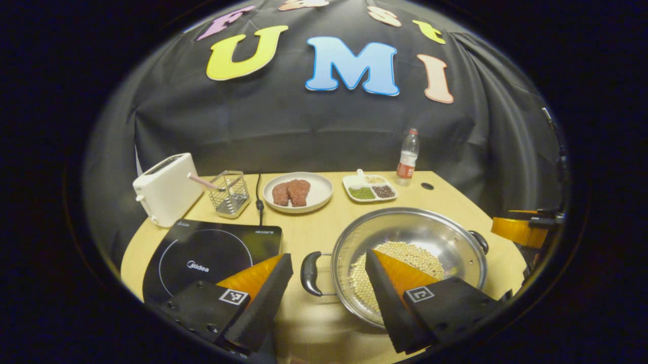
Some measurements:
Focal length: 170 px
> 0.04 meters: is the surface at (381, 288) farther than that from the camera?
Yes
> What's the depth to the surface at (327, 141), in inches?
About 23.1 inches from the camera.
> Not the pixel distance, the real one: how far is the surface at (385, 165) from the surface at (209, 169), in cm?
roughly 78.2 centimeters
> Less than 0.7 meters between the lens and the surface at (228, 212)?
Yes
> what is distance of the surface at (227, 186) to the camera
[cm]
The surface at (227, 186) sits about 34.8 centimeters away.
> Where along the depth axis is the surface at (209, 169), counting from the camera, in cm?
Close to 59.5 centimeters.
